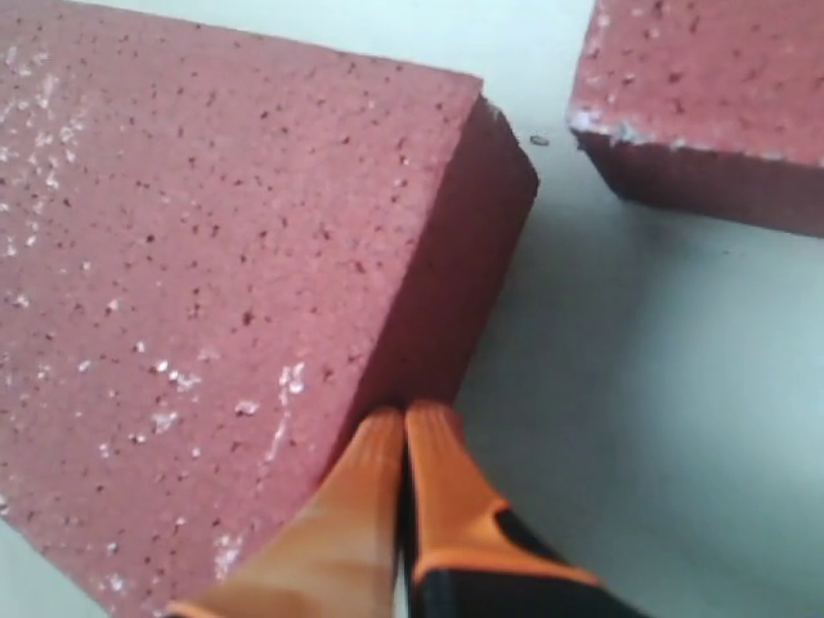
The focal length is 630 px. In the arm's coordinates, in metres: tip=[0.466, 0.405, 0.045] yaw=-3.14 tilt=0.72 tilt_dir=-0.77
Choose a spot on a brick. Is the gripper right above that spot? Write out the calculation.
Brick: pixel (259, 231)
Where the gripper would land: (518, 427)
Offset right in the image ≈ -0.025 m
Offset up in the image ≈ 0.042 m
Image right, in the arm's axes = (cos(yaw), sin(yaw)) = (cos(-3.14), sin(-3.14)) = (-1.000, -0.002)
Image up, in the arm's axes = (-sin(yaw), cos(yaw)) = (0.002, -1.000)
Move = offset right × image right + offset up × image up = -0.025 × (-1.000, -0.002) + 0.042 × (0.002, -1.000) = (0.025, -0.042) m
New position = tip + move = (0.466, 0.405) + (0.025, -0.042) = (0.491, 0.363) m
Length of the move = √(0.025² + (-0.042)²) = 0.049 m
Lined up (within 0.02 m)? 0.049 ≥ 0.02, so no
